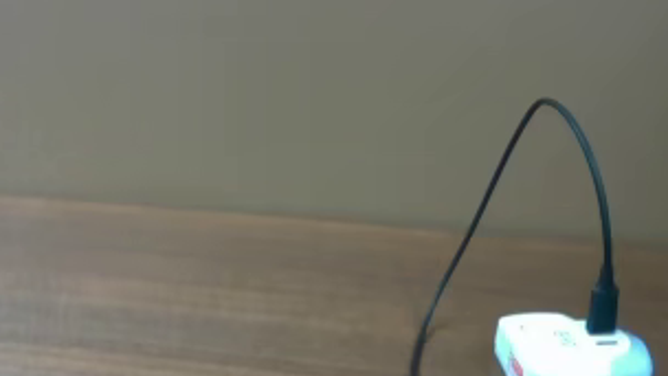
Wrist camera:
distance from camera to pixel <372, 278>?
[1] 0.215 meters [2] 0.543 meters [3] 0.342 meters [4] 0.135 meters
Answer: 2
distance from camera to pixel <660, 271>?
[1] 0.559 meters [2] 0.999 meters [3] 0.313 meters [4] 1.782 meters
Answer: 1
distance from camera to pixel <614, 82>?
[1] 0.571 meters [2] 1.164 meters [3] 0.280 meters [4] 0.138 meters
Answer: 1
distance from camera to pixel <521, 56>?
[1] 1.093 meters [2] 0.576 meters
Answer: 2
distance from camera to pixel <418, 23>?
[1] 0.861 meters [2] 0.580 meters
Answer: 2
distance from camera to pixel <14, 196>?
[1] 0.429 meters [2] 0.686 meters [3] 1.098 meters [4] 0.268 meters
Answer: 2
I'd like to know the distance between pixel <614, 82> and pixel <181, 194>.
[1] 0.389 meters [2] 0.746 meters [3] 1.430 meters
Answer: 1
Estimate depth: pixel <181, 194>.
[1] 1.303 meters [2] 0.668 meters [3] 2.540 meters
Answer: 2
